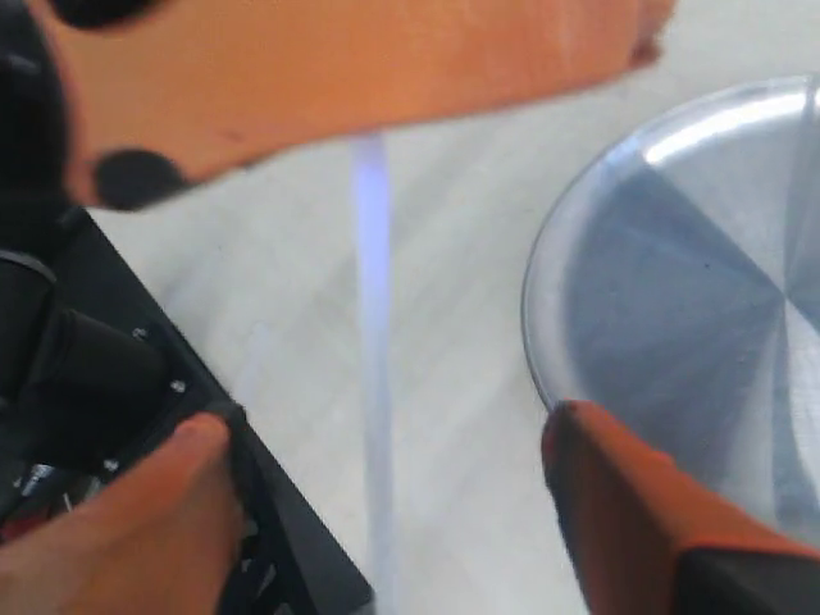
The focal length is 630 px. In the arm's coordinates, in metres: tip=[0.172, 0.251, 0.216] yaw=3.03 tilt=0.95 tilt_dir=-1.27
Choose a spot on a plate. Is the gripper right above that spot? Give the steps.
Plate: pixel (692, 256)
Where the gripper would land: (635, 550)
Error right in the picture: about 0.052 m
Error up in the picture: about 0.148 m
Picture right, in the arm's axes = (cos(yaw), sin(yaw)) = (cos(3.03), sin(3.03)) = (-0.994, 0.111)
Picture up, in the arm's axes = (-sin(yaw), cos(yaw)) = (-0.111, -0.994)
Move = error right * picture right + error up * picture up = 0.052 * (-0.994, 0.111) + 0.148 * (-0.111, -0.994) = (-0.068, -0.141) m
Goal = tip + move = (0.172, 0.251) + (-0.068, -0.141) = (0.104, 0.110) m
Length of the move = sqrt((-0.068)^2 + (-0.141)^2) = 0.157 m
Lined up (within 0.02 m)? 0.157 >= 0.02, so no
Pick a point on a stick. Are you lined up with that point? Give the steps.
Stick: pixel (373, 320)
Where the gripper would land: (635, 550)
Error right in the picture: about -0.148 m
Error up in the picture: about 0.147 m
Picture right, in the arm's axes = (cos(yaw), sin(yaw)) = (cos(3.03), sin(3.03)) = (-0.994, 0.111)
Picture up, in the arm's axes = (-sin(yaw), cos(yaw)) = (-0.111, -0.994)
Move = error right * picture right + error up * picture up = -0.148 * (-0.994, 0.111) + 0.147 * (-0.111, -0.994) = (0.131, -0.163) m
Goal = tip + move = (0.172, 0.251) + (0.131, -0.163) = (0.303, 0.088) m
Length of the move = sqrt(0.131^2 + (-0.163)^2) = 0.209 m
Lined up (within 0.02 m)? 0.209 >= 0.02, so no
